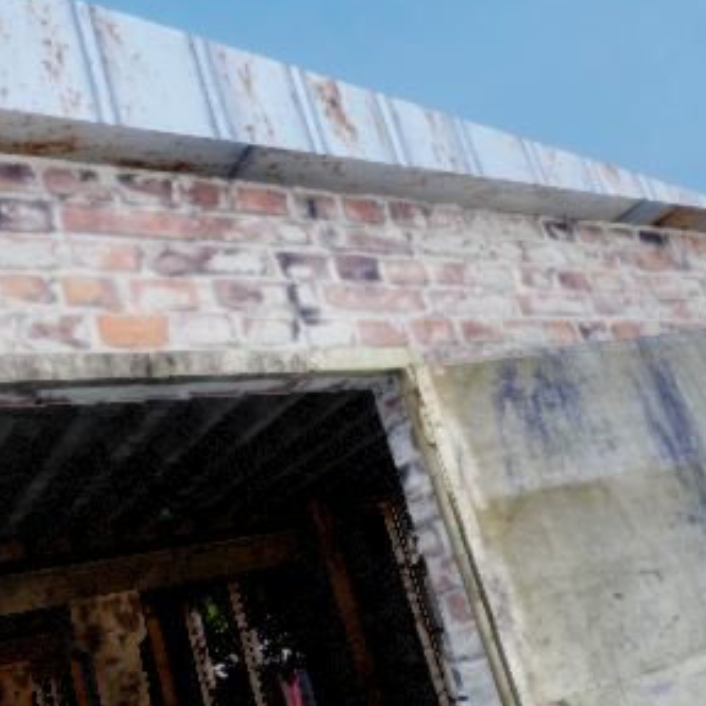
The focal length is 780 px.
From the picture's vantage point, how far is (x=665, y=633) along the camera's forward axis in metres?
3.85

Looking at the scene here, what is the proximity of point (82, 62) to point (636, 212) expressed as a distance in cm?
381

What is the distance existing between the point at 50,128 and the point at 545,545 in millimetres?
2881

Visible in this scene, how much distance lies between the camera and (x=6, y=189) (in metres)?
3.19

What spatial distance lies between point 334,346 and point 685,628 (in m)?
2.22

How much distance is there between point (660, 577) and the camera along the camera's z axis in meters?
3.99

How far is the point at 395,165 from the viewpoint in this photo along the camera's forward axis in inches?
169

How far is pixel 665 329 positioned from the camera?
5.53 m

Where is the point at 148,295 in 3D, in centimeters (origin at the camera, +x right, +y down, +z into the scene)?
(-88, -24, 334)

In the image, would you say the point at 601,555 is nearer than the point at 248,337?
No

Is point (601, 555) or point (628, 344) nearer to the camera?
point (601, 555)

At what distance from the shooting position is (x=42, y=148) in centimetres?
332

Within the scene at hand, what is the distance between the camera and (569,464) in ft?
13.4

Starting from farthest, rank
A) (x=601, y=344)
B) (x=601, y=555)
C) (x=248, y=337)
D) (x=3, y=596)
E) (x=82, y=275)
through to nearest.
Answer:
(x=3, y=596) > (x=601, y=344) > (x=601, y=555) > (x=248, y=337) > (x=82, y=275)

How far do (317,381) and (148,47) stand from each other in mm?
1672

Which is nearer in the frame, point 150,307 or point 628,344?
point 150,307

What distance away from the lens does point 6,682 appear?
12495 mm

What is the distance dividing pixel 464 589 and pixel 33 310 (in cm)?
230

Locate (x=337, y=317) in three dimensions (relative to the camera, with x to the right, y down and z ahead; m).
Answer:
(-0.09, -0.15, 3.91)

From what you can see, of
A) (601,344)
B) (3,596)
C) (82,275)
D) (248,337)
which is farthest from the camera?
(3,596)

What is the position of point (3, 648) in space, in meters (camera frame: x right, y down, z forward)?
(-6.21, 5.22, 12.76)

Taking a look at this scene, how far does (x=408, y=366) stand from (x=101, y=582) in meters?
6.09

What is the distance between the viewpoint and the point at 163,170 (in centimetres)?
370
